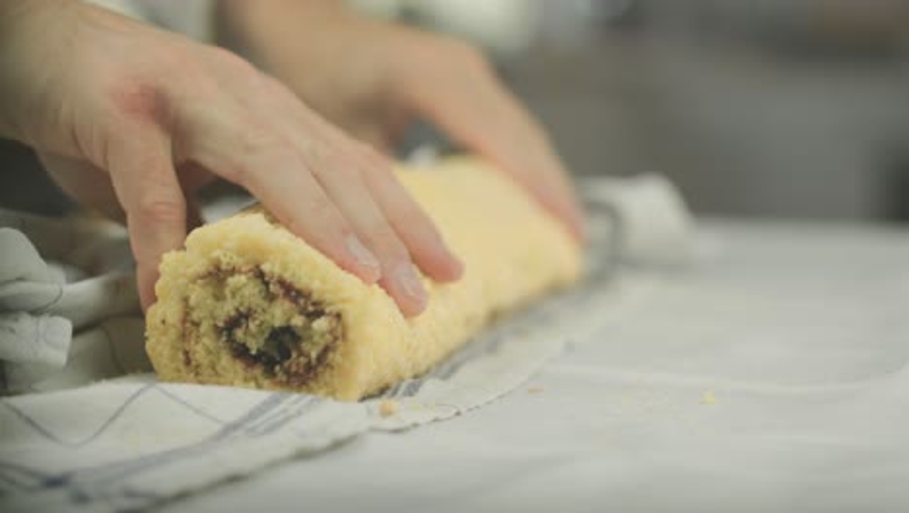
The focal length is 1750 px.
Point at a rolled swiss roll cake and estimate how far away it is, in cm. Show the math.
Position in the image: (336, 313)
Edge pixels: (146, 341), (573, 239)
Apparent span = √((573 - 146)² + (341 - 239)²) = 439 px
Real span ≈ 20.0 cm
Distance from the camera = focal length · real span / apparent span = 1750 · 20.0 / 439 = 79.7 cm
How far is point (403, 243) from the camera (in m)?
0.847
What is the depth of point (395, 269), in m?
0.826
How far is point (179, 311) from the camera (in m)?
0.802
